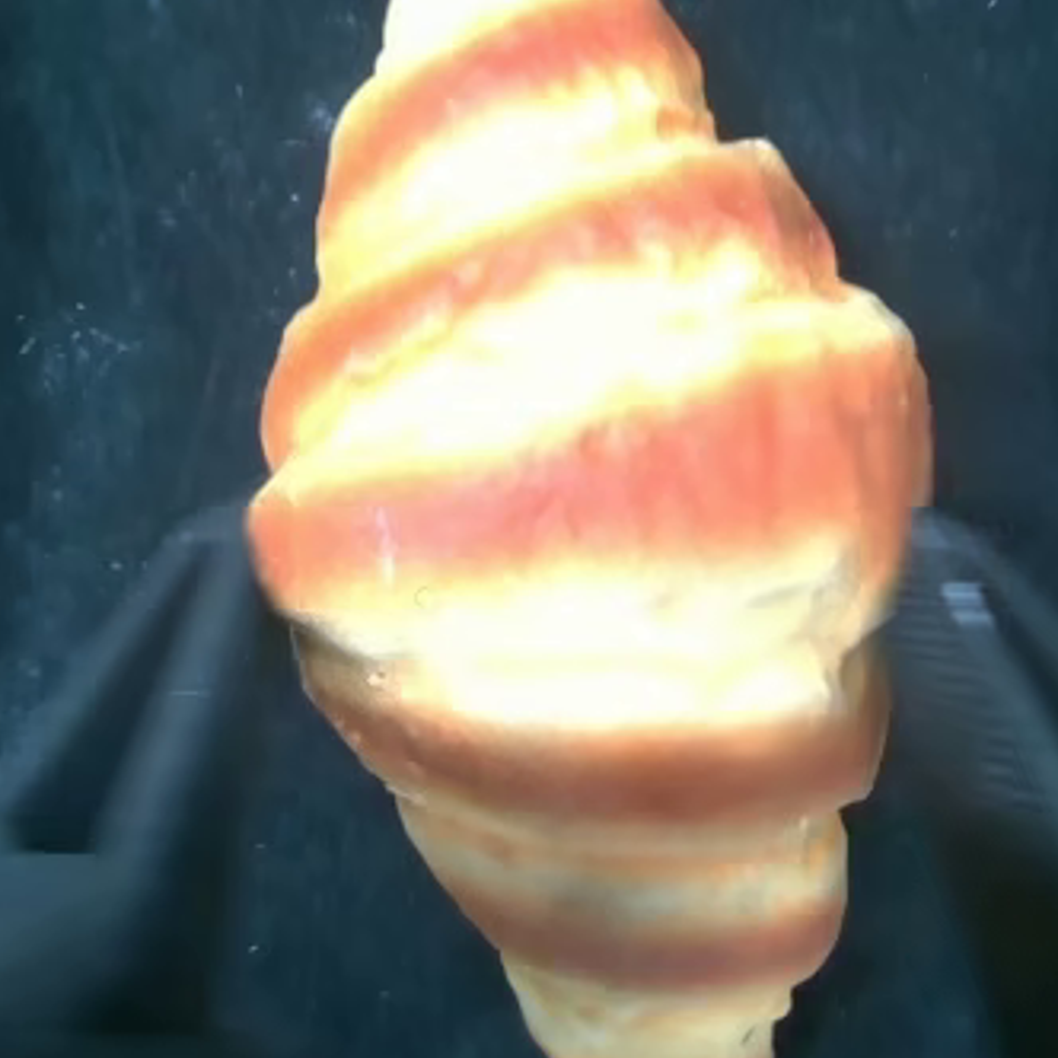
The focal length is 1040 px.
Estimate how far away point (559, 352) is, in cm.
9.2
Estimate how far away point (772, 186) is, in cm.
10.0
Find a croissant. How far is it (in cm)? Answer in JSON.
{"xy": [584, 505], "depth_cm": 8.9}
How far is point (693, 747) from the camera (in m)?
0.10
